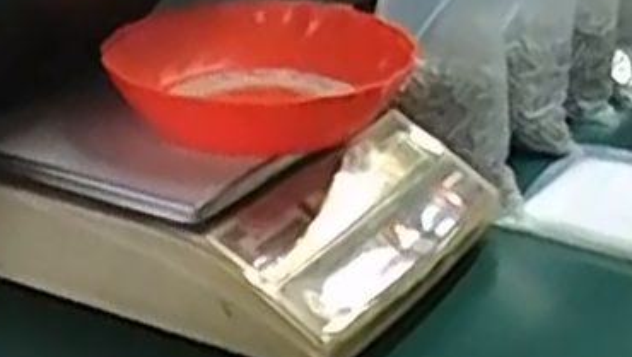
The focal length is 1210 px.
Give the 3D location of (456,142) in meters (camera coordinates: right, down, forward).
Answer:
(0.115, -0.029, 0.988)

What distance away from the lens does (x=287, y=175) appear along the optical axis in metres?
0.819

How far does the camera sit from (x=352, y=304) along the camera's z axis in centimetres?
75.5

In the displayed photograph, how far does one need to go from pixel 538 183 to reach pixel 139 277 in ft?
1.417

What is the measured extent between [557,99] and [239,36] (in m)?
0.326

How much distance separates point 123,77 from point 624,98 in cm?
57.1

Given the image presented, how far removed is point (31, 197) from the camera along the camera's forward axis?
805mm

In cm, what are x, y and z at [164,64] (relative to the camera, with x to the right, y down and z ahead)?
(-10.8, -8.3, 89.0)

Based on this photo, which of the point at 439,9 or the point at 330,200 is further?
the point at 439,9

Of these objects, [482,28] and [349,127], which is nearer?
[349,127]

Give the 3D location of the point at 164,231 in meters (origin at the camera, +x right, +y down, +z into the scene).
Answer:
(-0.091, 0.032, 0.756)

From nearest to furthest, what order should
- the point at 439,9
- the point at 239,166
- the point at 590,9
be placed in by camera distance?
the point at 239,166 → the point at 439,9 → the point at 590,9

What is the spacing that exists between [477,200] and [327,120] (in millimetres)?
173

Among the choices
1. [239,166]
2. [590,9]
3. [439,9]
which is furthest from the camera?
[590,9]

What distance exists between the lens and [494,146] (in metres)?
1.001

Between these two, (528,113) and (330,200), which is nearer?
(330,200)

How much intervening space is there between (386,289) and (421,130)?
207mm

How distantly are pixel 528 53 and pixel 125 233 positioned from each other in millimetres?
438

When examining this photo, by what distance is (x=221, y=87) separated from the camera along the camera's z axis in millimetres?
907

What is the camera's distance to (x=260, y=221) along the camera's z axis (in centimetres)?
77.1

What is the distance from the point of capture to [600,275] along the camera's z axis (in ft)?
2.951

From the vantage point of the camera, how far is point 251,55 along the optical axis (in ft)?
3.055

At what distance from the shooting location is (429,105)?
3.171 feet
